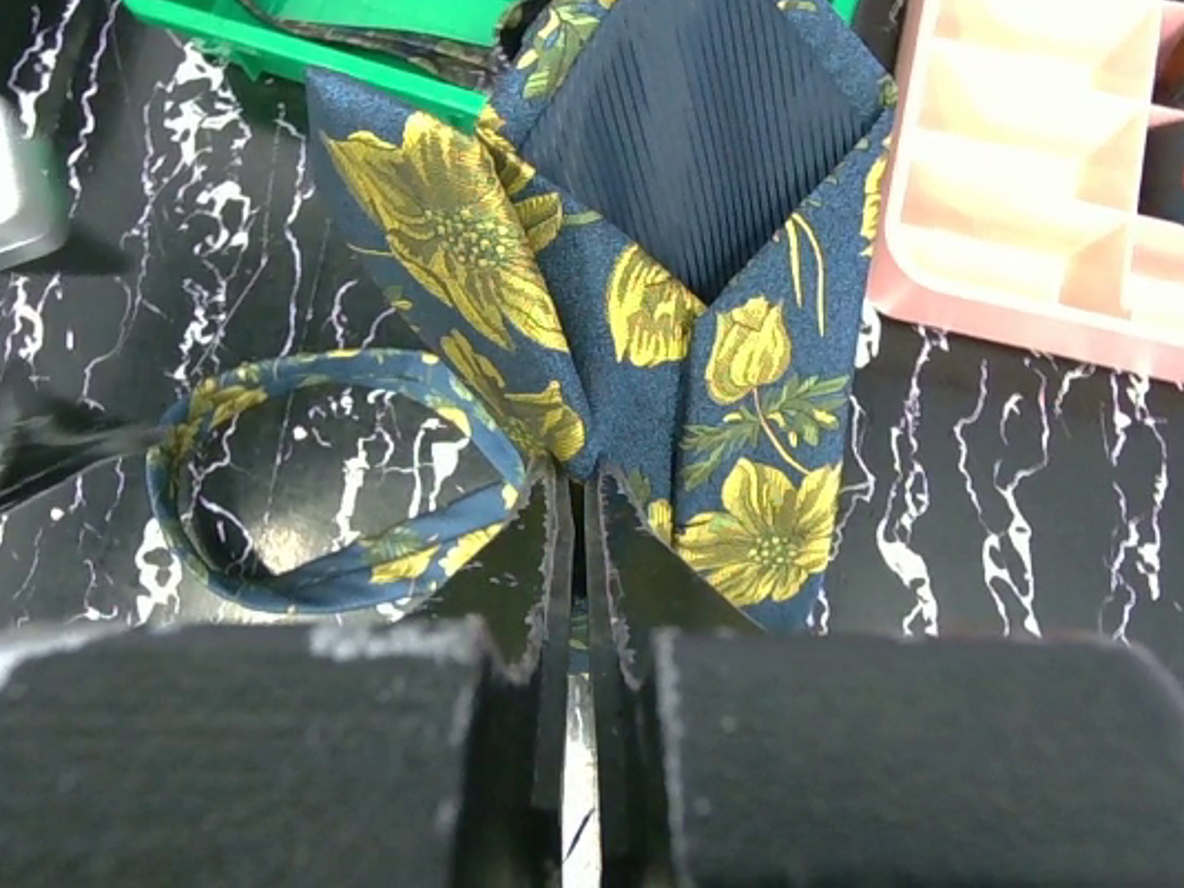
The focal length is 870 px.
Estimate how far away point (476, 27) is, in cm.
51.2
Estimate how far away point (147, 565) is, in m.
0.45
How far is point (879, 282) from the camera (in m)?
0.44
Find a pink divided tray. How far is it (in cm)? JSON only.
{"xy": [1014, 235], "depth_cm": 45.8}
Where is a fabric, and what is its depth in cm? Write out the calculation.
Pixel: (596, 357)
Opposite edges: (491, 408), (885, 76)
Apparent size = √((885 - 491)² + (408 - 76)²) = 515 px
Real size ≈ 7.7 cm
Distance from the camera = focal length × real size / apparent size = 870 × 7.7 / 515 = 13.0 cm
